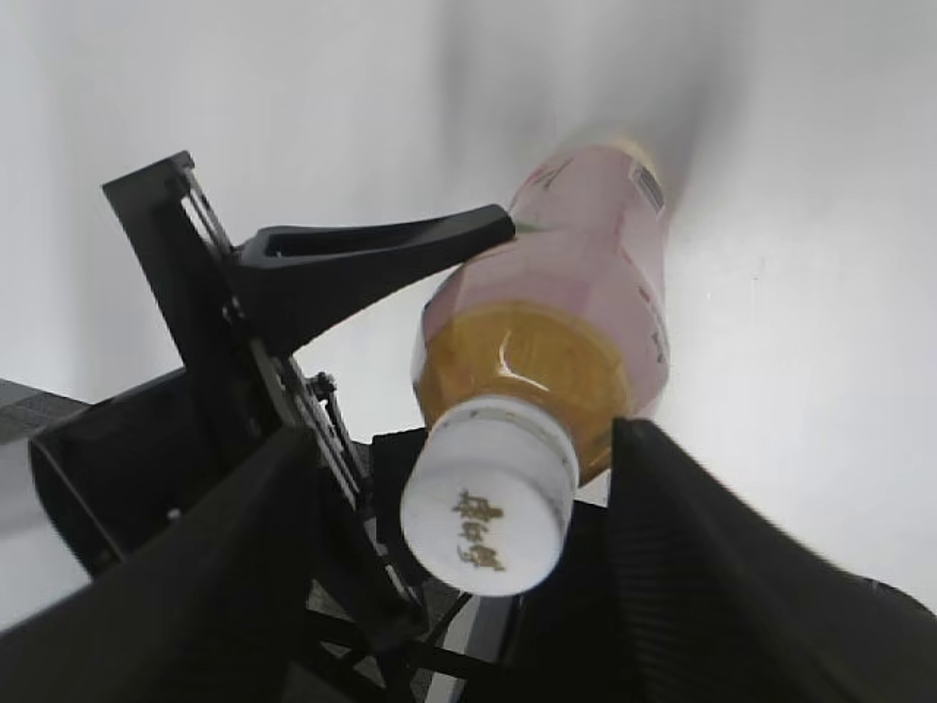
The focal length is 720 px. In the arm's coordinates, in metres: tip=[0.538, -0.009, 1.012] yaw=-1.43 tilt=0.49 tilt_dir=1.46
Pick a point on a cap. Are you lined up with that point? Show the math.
Cap: at (486, 504)
Spot straight below the gripper: (492, 447)
Offset right in the picture: about 0.001 m
Offset up in the picture: about -0.008 m
Picture right, in the arm's axes = (cos(yaw), sin(yaw)) = (cos(-1.43), sin(-1.43)) = (0.140, -0.990)
Picture up, in the arm's axes = (-sin(yaw), cos(yaw)) = (0.990, 0.140)
Move = offset right * picture right + offset up * picture up = 0.001 * (0.140, -0.990) + (-0.008) * (0.990, 0.140) = (-0.008, -0.002) m
Goal = tip + move = (0.538, -0.009) + (-0.008, -0.002) = (0.530, -0.011) m
Distance to move = sqrt((-0.008)^2 + (-0.002)^2) = 0.008 m
Lined up (within 0.02 m)? 0.008 < 0.02, so yes
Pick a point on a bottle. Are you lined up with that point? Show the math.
Bottle: at (542, 340)
Spot straight below the gripper: (492, 447)
Offset right in the picture: about -0.005 m, after correcting for the viewing angle (in raw pixels, the point is right of the landing spot)
Offset up in the picture: about 0.009 m
Picture right, in the arm's axes = (cos(yaw), sin(yaw)) = (cos(-1.43), sin(-1.43)) = (0.140, -0.990)
Picture up, in the arm's axes = (-sin(yaw), cos(yaw)) = (0.990, 0.140)
Move = offset right * picture right + offset up * picture up = -0.005 * (0.140, -0.990) + 0.009 * (0.990, 0.140) = (0.008, 0.006) m
Goal = tip + move = (0.538, -0.009) + (0.008, 0.006) = (0.546, -0.003) m
Distance to move = sqrt(0.008^2 + 0.006^2) = 0.010 m
Lined up (within 0.02 m)? 0.010 < 0.02, so yes
